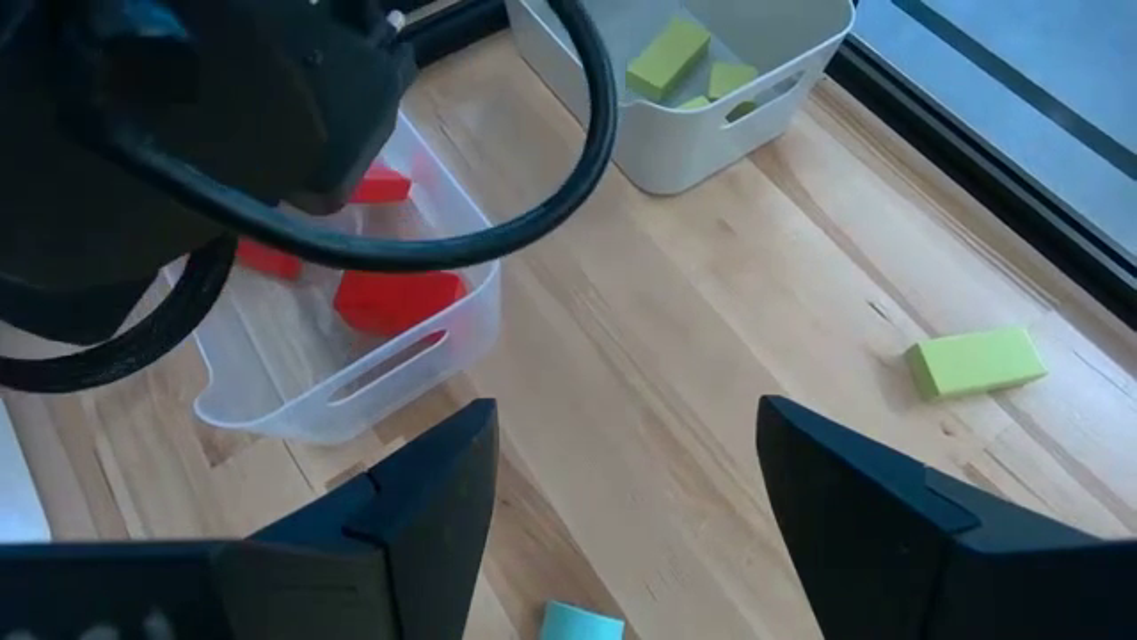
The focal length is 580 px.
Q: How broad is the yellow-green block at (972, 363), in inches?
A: 1.2 in
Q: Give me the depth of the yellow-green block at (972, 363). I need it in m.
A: 0.298 m
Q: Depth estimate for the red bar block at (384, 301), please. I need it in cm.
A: 29.6 cm
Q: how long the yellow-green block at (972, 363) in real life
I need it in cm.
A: 6.4 cm
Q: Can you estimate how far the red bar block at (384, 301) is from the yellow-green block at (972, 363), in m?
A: 0.307 m
